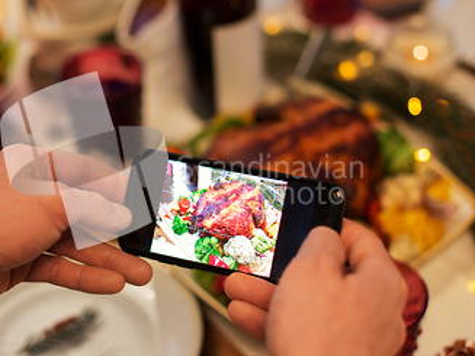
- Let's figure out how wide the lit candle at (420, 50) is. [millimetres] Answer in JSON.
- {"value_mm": 78}
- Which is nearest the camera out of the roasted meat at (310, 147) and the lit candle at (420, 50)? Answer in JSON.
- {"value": "roasted meat"}
